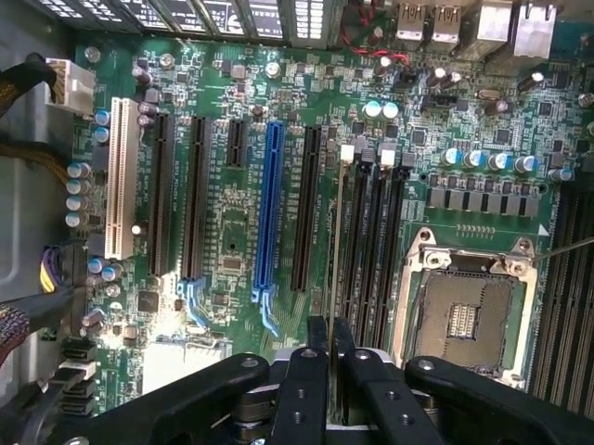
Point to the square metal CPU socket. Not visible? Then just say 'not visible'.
[464, 307]
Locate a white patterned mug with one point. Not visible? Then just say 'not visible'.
not visible
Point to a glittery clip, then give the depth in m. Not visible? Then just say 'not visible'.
not visible
